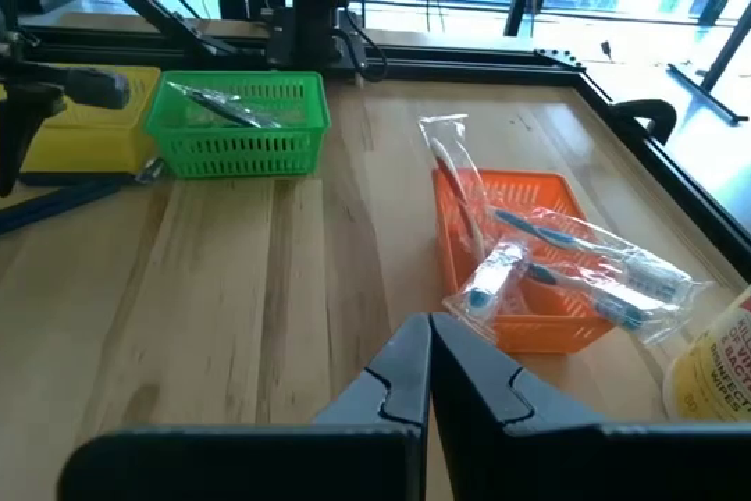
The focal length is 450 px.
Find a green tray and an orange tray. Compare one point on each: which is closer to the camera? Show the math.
Green tray: pixel (210, 148), depth ≈ 38.7 cm
Orange tray: pixel (563, 326), depth ≈ 27.6 cm
Depths: 27.6 < 38.7
Closer to the camera: orange tray
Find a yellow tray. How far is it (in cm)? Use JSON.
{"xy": [93, 139], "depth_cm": 36.8}
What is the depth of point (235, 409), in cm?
26.6
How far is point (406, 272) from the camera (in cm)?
35.9
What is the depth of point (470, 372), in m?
0.07
